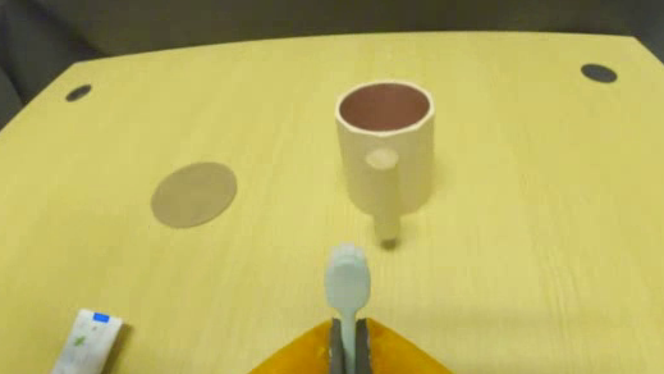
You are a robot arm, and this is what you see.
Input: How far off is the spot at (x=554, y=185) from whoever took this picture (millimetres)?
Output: 338 millimetres
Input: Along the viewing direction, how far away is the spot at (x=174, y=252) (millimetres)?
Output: 341 millimetres
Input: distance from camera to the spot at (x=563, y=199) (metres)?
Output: 0.324 metres
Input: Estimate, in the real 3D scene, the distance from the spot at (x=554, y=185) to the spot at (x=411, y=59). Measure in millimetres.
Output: 293 millimetres
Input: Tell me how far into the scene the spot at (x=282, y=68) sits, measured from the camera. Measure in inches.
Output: 22.3 inches
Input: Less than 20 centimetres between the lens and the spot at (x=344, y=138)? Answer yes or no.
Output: No
